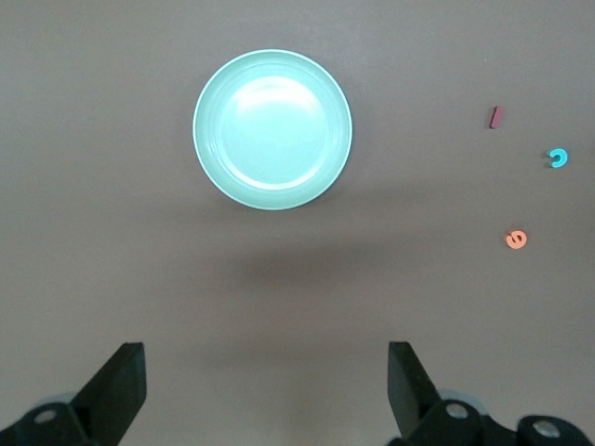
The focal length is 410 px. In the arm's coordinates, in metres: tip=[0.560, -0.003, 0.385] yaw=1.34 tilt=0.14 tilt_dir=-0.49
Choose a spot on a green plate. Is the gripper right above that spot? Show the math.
Green plate: pixel (273, 121)
Where the gripper would land: (296, 178)
Error right in the picture ≈ -0.028 m
Error up in the picture ≈ 0.072 m
Picture right, in the arm's axes = (cos(yaw), sin(yaw)) = (cos(1.34), sin(1.34)) = (0.229, 0.973)
Picture up, in the arm's axes = (-sin(yaw), cos(yaw)) = (-0.973, 0.229)
Move = error right × picture right + error up × picture up = -0.028 × (0.229, 0.973) + 0.072 × (-0.973, 0.229) = (-0.076, -0.011) m
Target = tip + move = (0.560, -0.003) + (-0.076, -0.011) = (0.484, -0.014) m
Distance to move = √((-0.076)² + (-0.011)²) = 0.077 m
Lined up (within 0.02 m)? 0.077 ≥ 0.02, so no
